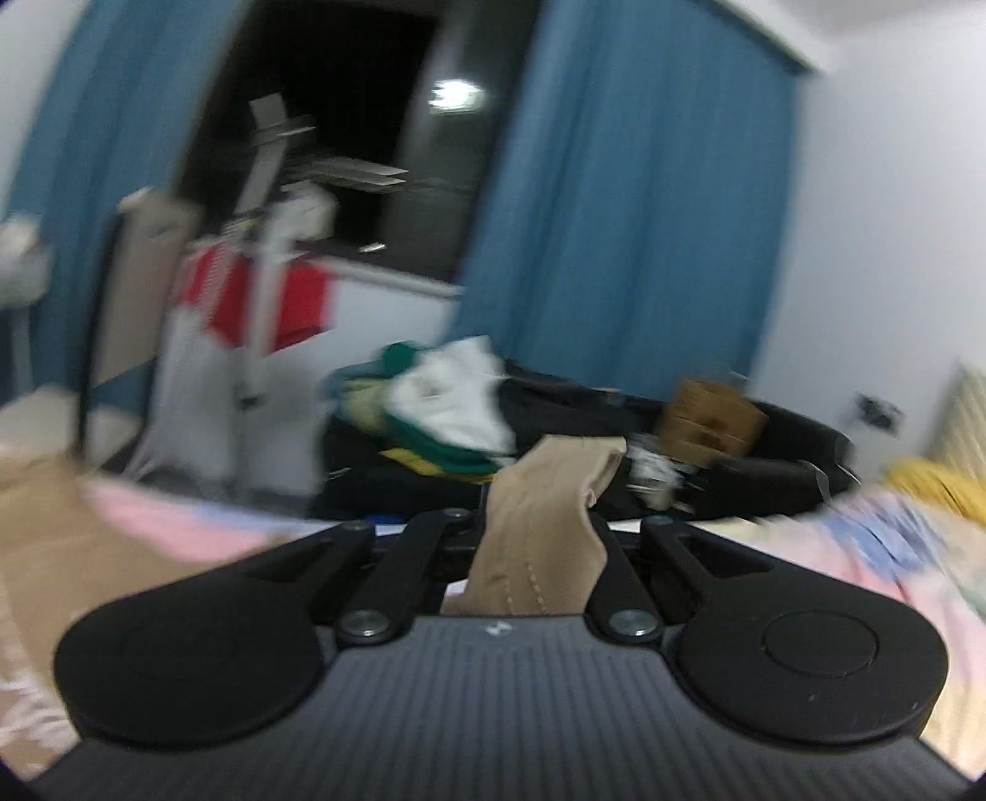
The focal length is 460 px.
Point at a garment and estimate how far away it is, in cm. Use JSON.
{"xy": [447, 396], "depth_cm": 96.0}
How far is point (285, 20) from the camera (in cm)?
128.9
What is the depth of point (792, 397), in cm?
152.3
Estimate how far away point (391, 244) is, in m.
1.541
